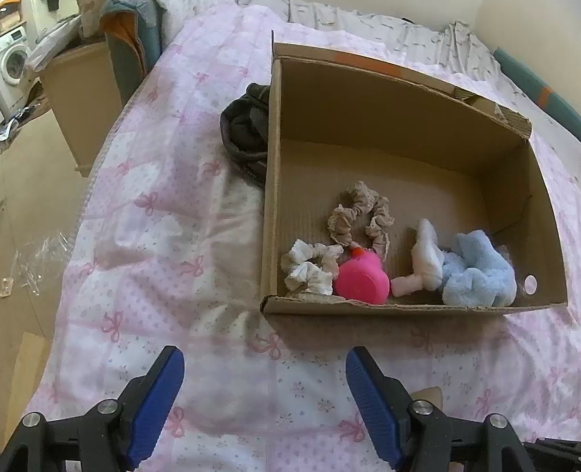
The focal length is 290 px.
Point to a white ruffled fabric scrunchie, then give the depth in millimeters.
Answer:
(310, 269), 212 millimeters

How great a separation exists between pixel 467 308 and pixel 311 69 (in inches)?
8.01

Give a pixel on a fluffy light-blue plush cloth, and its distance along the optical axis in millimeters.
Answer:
(479, 269), 198 millimeters

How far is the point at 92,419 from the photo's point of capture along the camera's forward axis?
0.053m

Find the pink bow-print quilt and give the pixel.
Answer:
(185, 246)

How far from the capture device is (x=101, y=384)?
6.02 inches

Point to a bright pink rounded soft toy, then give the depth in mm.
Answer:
[363, 279], 208 mm

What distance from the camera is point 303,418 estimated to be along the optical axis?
164 millimetres

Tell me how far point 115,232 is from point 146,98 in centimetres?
23.4

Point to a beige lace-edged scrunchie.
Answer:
[361, 219]

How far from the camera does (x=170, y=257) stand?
8.83 inches

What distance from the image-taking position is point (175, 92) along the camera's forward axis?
1.090 feet

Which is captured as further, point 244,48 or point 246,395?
point 244,48

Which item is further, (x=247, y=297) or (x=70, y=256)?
(x=70, y=256)

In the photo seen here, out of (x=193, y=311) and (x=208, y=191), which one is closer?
(x=193, y=311)

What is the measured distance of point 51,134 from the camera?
46.50 inches

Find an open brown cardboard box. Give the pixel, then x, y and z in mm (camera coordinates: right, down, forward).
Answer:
(407, 163), at (134, -85, 301)

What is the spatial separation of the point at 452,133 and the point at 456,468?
31.2 cm

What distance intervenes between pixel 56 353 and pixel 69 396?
0.166 ft

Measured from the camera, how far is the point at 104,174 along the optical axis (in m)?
0.292

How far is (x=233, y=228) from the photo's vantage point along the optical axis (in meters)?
0.261

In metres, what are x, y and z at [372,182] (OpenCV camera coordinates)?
(0.085, -0.057, 0.284)

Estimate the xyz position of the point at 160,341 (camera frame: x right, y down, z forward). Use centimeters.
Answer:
(-9.5, 7.6, 18.2)
